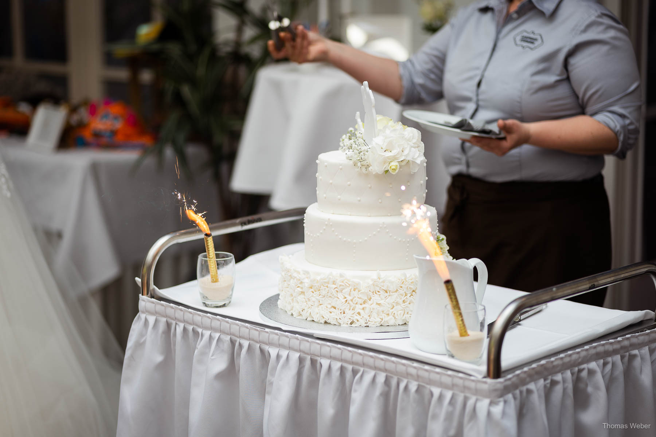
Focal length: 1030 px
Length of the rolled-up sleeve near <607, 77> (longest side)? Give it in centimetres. Based on the photo, the length of the rolled-up sleeve near <607, 77> is estimated at 36.8 centimetres.
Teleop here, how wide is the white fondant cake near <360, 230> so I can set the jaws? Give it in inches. The white fondant cake near <360, 230> is roughly 10.4 inches across.
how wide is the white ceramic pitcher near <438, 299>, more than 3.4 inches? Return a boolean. True
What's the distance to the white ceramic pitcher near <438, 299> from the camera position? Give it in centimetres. The white ceramic pitcher near <438, 299> sits 198.6 centimetres from the camera.
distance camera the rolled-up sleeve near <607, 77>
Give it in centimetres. The range from the camera to the rolled-up sleeve near <607, 77> is 262.7 centimetres.
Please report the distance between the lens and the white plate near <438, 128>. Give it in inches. The depth of the white plate near <438, 128> is 95.7 inches.
